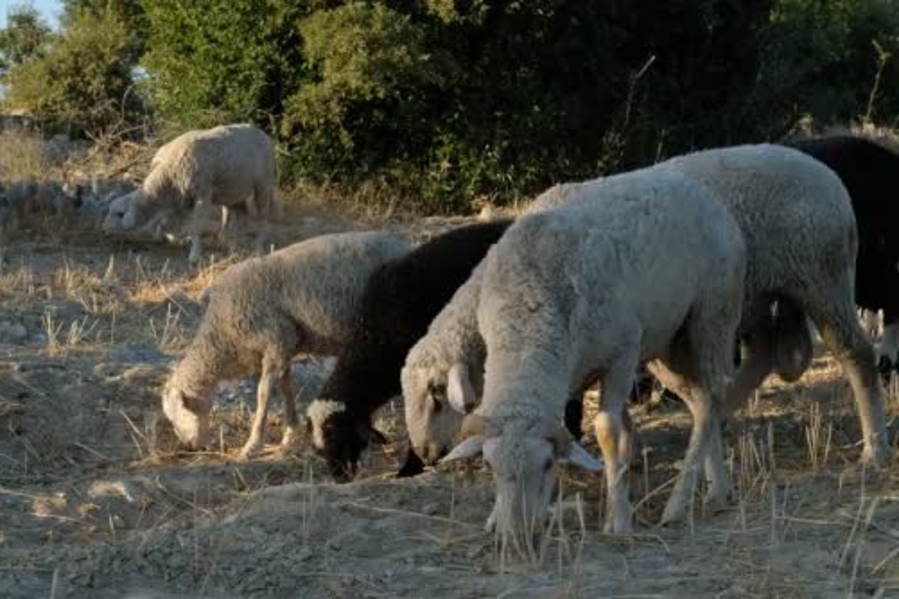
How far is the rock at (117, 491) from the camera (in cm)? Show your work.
Edge pixels: (87, 490), (141, 497)
Actual span ≈ 26.8 cm
Span in pixels = √((141 − 87)² + (497 − 490)²) = 54 px
Focal length ≈ 1530 px
Distance from the camera = focal length × actual span / span in pixels = 1530 × 26.8 / 54 = 759.3 cm
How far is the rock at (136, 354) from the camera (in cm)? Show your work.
Edge pixels: (111, 355), (166, 355)
Actual span ≈ 37.8 cm
Span in pixels = 166 − 111 = 55 px
Distance from the camera = focal length × actual span / span in pixels = 1530 × 37.8 / 55 = 1051.5 cm
